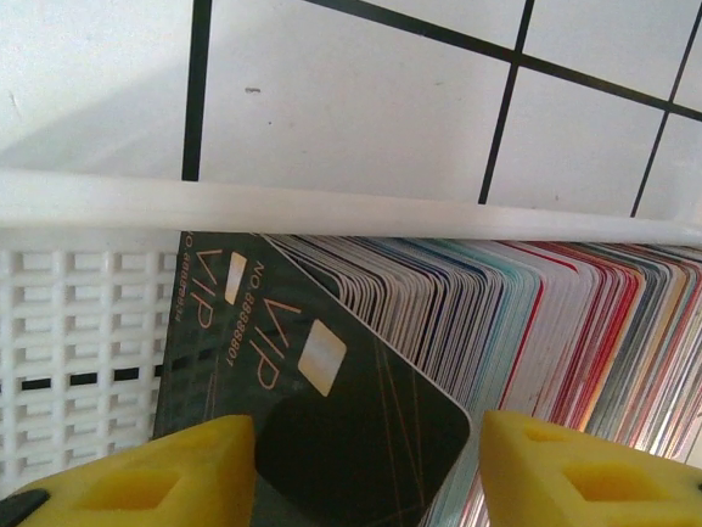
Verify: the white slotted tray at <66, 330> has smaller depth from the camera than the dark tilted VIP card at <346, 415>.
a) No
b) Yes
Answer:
a
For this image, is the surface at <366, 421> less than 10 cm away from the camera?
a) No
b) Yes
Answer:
b
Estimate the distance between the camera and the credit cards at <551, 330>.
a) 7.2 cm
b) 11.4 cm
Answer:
b
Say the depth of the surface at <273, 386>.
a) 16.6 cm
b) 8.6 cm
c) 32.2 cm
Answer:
b
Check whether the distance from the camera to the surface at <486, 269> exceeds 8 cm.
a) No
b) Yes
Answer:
b
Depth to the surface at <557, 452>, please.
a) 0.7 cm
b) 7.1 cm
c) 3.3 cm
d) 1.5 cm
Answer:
b
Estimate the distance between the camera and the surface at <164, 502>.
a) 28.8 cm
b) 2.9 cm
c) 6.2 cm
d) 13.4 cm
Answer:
c
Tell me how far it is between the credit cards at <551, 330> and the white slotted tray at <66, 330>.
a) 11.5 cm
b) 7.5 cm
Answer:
a
